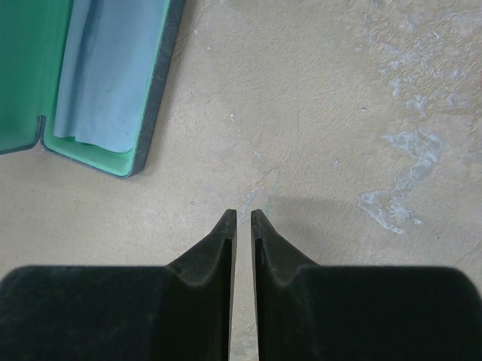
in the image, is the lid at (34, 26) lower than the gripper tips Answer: no
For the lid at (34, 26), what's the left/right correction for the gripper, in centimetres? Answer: left 11.1
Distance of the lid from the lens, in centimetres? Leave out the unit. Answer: 15.5
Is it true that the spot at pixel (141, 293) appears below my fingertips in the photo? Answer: yes
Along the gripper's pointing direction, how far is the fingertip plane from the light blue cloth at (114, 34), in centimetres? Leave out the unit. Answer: 9.3
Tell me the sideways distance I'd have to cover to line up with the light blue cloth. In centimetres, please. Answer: left 7.5
